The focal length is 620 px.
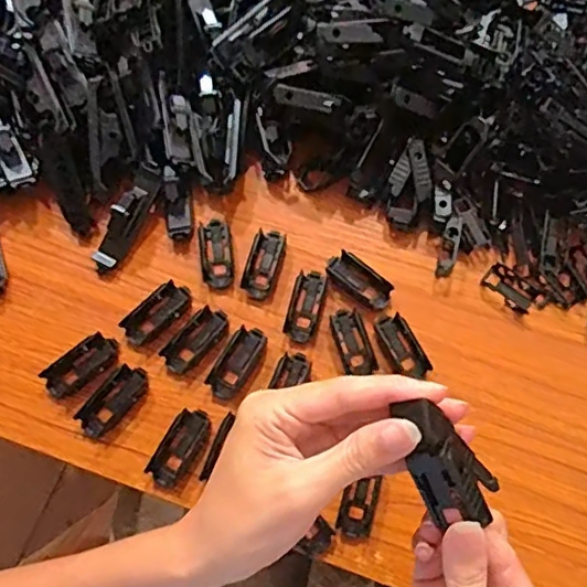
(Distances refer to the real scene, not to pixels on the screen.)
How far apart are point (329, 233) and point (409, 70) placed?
0.406ft

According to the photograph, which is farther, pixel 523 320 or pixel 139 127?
pixel 139 127

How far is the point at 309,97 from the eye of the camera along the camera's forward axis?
0.42 meters

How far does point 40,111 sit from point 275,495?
33.3 cm

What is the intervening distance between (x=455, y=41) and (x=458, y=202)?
0.354 ft

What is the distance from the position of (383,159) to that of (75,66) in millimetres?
221

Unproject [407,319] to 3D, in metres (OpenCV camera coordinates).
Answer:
(0.079, 0.018, 0.420)

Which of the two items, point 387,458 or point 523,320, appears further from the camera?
point 523,320

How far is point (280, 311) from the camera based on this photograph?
432mm

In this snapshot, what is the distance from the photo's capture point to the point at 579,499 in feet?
1.24

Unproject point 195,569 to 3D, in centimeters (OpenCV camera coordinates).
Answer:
(-3.9, 11.4, 25.6)

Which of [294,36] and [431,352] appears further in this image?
[294,36]

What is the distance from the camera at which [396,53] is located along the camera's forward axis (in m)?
0.42

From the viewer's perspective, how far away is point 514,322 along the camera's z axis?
421 millimetres

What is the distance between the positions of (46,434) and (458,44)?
0.38 meters

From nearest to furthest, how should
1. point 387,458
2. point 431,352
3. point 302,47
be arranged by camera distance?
point 387,458 → point 431,352 → point 302,47

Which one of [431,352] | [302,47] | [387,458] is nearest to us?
[387,458]

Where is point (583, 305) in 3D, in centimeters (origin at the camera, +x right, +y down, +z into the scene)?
(20.5, 0.8, 42.0)

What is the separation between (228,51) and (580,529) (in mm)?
406

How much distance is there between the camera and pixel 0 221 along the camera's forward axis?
0.47 m

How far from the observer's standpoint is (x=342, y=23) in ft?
1.40

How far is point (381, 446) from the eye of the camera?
24.0 cm

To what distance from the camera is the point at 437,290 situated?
430 millimetres
